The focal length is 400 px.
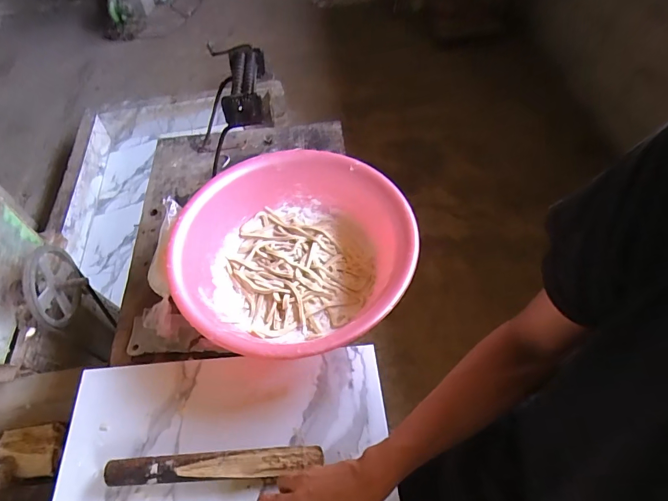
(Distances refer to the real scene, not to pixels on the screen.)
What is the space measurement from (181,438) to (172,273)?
0.257 m

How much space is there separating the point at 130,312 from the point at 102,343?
49.3 cm

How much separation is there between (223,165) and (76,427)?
633 millimetres

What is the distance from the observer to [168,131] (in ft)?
7.875

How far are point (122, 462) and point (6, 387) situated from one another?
0.501 m

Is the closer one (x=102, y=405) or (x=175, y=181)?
(x=102, y=405)

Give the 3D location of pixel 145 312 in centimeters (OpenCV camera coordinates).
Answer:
(-35.0, 11.5, 71.7)

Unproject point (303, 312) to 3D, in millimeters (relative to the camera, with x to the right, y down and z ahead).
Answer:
(-55, 111, 722)

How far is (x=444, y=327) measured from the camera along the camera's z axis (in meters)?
1.765

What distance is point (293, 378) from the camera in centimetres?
65.8

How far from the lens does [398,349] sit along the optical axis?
5.443 feet

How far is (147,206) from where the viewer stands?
0.909m

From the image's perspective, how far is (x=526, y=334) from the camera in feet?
1.434

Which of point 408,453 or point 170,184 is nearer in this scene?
point 408,453

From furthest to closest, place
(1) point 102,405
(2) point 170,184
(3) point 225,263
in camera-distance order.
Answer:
1. (2) point 170,184
2. (3) point 225,263
3. (1) point 102,405

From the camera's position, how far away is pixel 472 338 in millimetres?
1743

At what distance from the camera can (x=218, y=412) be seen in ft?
2.060

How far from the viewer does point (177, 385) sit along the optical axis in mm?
643

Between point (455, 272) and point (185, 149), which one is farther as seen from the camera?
point (455, 272)

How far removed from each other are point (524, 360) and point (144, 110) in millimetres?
2373

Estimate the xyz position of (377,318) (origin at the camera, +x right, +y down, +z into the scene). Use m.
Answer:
(0.061, 0.098, 0.595)

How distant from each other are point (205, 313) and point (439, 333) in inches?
51.64

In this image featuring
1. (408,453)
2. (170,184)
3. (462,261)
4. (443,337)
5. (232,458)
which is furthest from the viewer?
(462,261)
